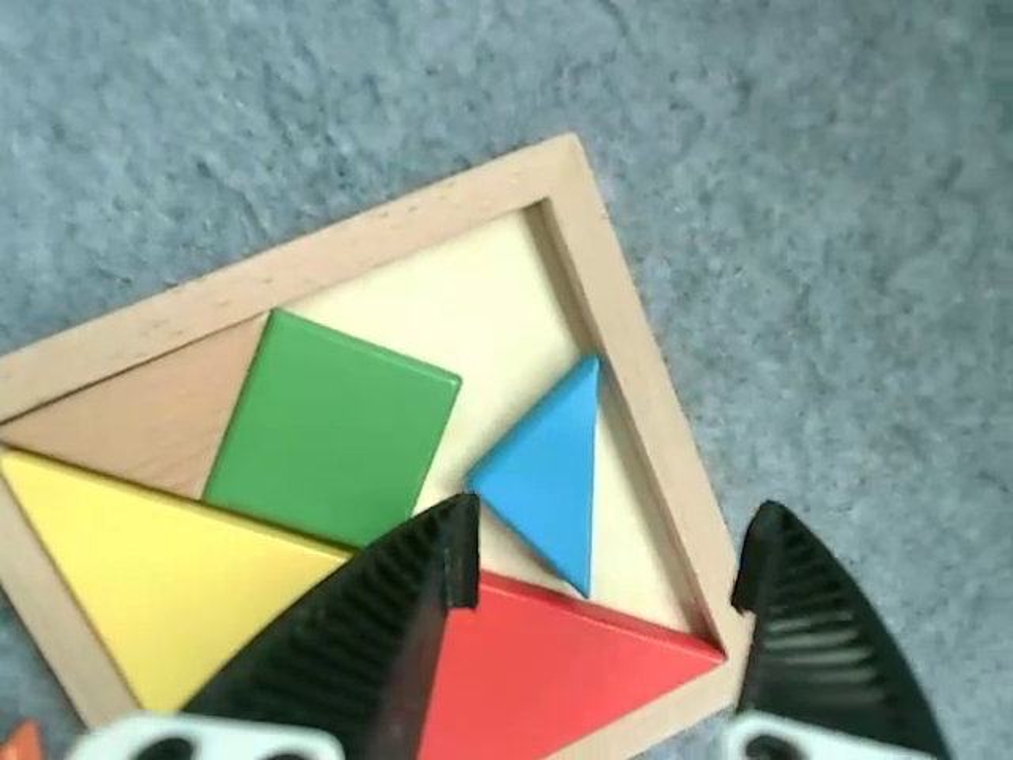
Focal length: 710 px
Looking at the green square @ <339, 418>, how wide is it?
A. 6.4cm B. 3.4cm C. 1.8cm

B

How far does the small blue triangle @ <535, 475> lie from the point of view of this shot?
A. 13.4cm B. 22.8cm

A

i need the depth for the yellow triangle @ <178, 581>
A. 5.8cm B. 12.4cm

B

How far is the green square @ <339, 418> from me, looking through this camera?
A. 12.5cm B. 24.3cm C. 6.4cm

A

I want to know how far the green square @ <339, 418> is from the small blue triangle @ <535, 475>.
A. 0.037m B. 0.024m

A

